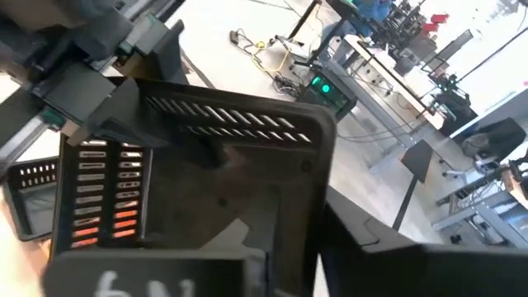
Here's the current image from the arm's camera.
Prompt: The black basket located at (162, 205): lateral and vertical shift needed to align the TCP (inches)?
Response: left 3.4 inches; down 1.8 inches

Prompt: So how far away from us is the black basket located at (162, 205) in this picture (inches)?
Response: 7.3 inches

